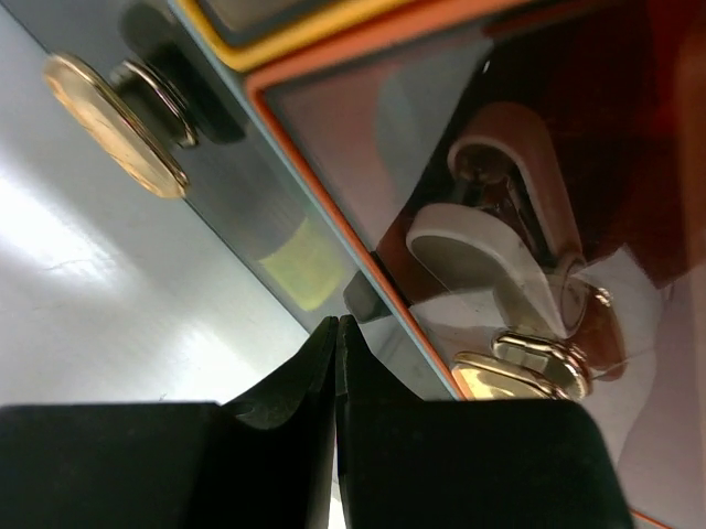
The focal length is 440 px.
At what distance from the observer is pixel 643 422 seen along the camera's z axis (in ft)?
0.314

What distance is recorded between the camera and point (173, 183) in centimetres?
10.9

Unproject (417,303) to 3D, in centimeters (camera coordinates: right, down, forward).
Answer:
(1.6, 0.9, 11.4)

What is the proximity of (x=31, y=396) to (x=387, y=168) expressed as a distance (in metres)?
0.133

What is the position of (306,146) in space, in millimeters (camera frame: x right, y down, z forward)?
(-10, -24, 87)

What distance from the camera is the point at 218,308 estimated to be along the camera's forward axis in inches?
6.87

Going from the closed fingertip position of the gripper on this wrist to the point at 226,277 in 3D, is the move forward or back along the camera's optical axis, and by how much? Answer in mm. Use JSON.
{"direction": "forward", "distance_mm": 26}

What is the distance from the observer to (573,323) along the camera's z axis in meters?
0.085

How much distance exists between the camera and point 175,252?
16.0 centimetres

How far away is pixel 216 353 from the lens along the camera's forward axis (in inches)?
6.94

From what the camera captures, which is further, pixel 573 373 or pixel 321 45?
pixel 573 373

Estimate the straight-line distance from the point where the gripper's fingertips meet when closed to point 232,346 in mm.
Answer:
58

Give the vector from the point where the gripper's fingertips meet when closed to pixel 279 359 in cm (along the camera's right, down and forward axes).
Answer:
(-2.9, 2.3, 4.9)

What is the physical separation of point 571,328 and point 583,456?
0.061 meters

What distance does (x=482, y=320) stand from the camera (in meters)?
0.103

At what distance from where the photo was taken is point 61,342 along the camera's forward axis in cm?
13.8

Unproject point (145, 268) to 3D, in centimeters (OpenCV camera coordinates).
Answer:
(-7.4, 0.0, 15.3)

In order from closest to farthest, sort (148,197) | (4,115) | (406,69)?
(406,69)
(4,115)
(148,197)

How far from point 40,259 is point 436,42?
0.134 meters

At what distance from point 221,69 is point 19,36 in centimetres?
8.5

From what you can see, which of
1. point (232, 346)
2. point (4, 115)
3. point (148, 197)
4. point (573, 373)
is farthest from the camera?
point (232, 346)

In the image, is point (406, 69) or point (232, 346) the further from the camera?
point (232, 346)

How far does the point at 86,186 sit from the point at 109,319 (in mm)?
44

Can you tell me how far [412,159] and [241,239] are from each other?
0.342ft

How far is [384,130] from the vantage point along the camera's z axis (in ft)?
0.236

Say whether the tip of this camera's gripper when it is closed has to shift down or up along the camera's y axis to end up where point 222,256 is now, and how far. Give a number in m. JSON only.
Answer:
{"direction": "up", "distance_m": 0.024}

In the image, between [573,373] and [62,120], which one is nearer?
[573,373]
